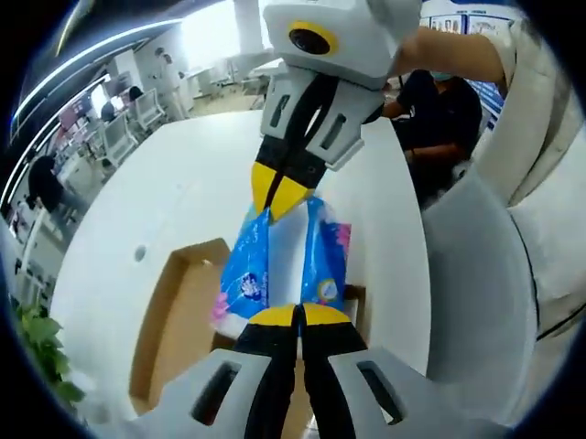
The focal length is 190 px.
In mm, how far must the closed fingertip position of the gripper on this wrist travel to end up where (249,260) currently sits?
42

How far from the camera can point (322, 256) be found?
0.139 meters

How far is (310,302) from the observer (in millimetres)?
124

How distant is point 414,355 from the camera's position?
201 mm

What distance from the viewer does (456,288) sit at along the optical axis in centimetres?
22.9

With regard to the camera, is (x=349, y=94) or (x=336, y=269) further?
(x=336, y=269)

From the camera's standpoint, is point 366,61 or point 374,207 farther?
point 374,207

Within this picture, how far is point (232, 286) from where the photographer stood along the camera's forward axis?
12.9cm

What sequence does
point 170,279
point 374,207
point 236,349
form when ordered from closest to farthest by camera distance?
point 236,349 < point 170,279 < point 374,207

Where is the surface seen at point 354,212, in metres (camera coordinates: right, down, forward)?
(0.107, -0.011, 0.370)

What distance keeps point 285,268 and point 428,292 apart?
27.5cm

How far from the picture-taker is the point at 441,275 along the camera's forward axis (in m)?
0.270

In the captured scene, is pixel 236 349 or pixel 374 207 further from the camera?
pixel 374 207

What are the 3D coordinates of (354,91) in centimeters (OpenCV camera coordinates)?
(3.6, -8.3, 10.4)

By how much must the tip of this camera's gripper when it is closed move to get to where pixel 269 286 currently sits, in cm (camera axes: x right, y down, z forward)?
(-2.0, -0.1, 0.9)

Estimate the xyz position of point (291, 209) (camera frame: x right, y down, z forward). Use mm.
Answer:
(-6, -6, 142)

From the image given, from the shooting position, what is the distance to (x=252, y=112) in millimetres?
708

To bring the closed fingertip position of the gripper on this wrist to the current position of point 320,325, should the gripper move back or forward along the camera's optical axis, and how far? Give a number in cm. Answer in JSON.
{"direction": "back", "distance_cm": 4.7}

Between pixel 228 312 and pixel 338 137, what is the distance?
0.143m

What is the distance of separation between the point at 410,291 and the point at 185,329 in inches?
13.79

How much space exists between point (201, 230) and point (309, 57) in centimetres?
36.6

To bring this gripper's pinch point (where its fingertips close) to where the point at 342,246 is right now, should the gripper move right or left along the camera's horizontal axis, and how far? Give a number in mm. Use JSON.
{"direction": "right", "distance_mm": 39}

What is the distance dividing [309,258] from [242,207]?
0.289m

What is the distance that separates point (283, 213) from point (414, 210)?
340 mm

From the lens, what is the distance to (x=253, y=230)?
14.3 centimetres

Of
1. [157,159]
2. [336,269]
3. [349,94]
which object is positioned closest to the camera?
[349,94]

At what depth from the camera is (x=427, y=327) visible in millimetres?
223
